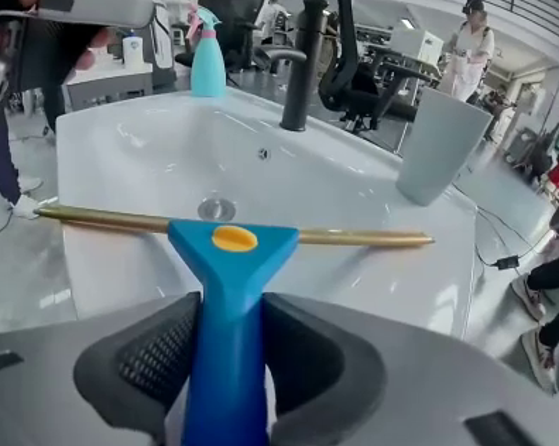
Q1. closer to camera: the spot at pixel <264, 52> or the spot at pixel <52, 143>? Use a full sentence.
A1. Between the spot at pixel <52, 143> and the spot at pixel <264, 52>, the nearer to the camera turns out to be the spot at pixel <264, 52>.

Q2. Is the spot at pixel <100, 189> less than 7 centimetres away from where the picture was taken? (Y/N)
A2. N

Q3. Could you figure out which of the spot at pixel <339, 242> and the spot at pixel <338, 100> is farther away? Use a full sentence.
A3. Comparing the spot at pixel <338, 100> and the spot at pixel <339, 242>, the more distant object is the spot at pixel <338, 100>.

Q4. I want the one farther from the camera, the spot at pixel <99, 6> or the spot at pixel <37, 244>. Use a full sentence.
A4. Between the spot at pixel <99, 6> and the spot at pixel <37, 244>, the greater distance from the camera belongs to the spot at pixel <37, 244>.

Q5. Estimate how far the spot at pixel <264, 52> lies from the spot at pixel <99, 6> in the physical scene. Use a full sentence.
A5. Taking depth into account, the spot at pixel <99, 6> and the spot at pixel <264, 52> are 20.2 centimetres apart.

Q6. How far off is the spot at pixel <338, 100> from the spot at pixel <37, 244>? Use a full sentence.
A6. The actual distance between the spot at pixel <37, 244> and the spot at pixel <338, 100> is close to 195.0 centimetres.

